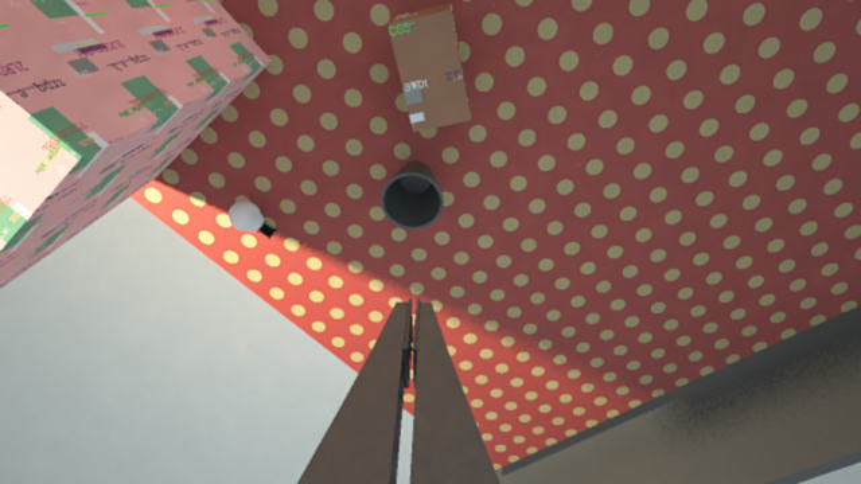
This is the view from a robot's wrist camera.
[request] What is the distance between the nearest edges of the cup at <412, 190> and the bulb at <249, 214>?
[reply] Approximately 12.1 centimetres
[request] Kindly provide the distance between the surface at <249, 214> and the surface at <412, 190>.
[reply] Approximately 15.1 centimetres
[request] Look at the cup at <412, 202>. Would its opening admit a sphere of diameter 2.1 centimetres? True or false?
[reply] True
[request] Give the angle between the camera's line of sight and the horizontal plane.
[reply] Approximately 59 degrees
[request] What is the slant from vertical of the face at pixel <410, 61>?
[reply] Approximately 90 degrees
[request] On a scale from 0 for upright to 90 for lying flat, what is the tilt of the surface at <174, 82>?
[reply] Approximately 0 degrees
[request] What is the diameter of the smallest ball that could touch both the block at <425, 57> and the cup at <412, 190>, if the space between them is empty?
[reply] Approximately 3.6 centimetres
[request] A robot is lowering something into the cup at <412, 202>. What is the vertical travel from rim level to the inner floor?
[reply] Approximately 4.8 centimetres
